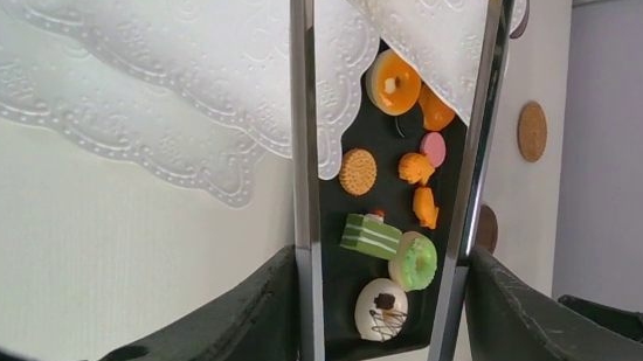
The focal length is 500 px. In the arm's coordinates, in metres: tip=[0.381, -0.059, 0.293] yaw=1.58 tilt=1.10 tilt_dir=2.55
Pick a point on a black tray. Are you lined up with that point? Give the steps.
Black tray: at (351, 268)
Going straight down, the gripper lands at: (74, 204)
Offset right in the image ~ 0.262 m
Offset up in the image ~ -0.084 m
Image right, in the arm's axes = (cos(yaw), sin(yaw)) = (cos(1.58), sin(1.58)) = (-0.009, 1.000)
Image up, in the arm's axes = (-sin(yaw), cos(yaw)) = (-1.000, -0.009)
Move = offset right * image right + offset up * image up = 0.262 * (-0.009, 1.000) + (-0.084) * (-1.000, -0.009) = (0.082, 0.263) m
Target = tip + move = (0.381, -0.059) + (0.082, 0.263) = (0.463, 0.204) m
Distance to move = sqrt(0.082**2 + 0.263**2) = 0.275 m
Lined up (within 0.02 m)? 0.275 >= 0.02, so no
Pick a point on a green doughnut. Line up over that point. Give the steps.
Green doughnut: at (413, 266)
Going straight down, the gripper lands at: (74, 204)
Offset right in the image ~ 0.334 m
Offset up in the image ~ -0.091 m
Image right, in the arm's axes = (cos(yaw), sin(yaw)) = (cos(1.58), sin(1.58)) = (-0.009, 1.000)
Image up, in the arm's axes = (-sin(yaw), cos(yaw)) = (-1.000, -0.009)
Move = offset right * image right + offset up * image up = 0.334 * (-0.009, 1.000) + (-0.091) * (-1.000, -0.009) = (0.088, 0.335) m
Target = tip + move = (0.381, -0.059) + (0.088, 0.335) = (0.469, 0.276) m
Distance to move = sqrt(0.088**2 + 0.335**2) = 0.346 m
Lined up to begin with (within 0.02 m)? 0.346 >= 0.02, so no
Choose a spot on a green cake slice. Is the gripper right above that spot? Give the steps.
Green cake slice: at (371, 237)
Going straight down, the gripper lands at: (74, 204)
Offset right in the image ~ 0.264 m
Offset up in the image ~ -0.048 m
Image right, in the arm's axes = (cos(yaw), sin(yaw)) = (cos(1.58), sin(1.58)) = (-0.009, 1.000)
Image up, in the arm's axes = (-sin(yaw), cos(yaw)) = (-1.000, -0.009)
Move = offset right * image right + offset up * image up = 0.264 * (-0.009, 1.000) + (-0.048) * (-1.000, -0.009) = (0.046, 0.264) m
Target = tip + move = (0.381, -0.059) + (0.046, 0.264) = (0.427, 0.205) m
Distance to move = sqrt(0.046**2 + 0.264**2) = 0.268 m
Lined up (within 0.02 m)? 0.268 >= 0.02, so no
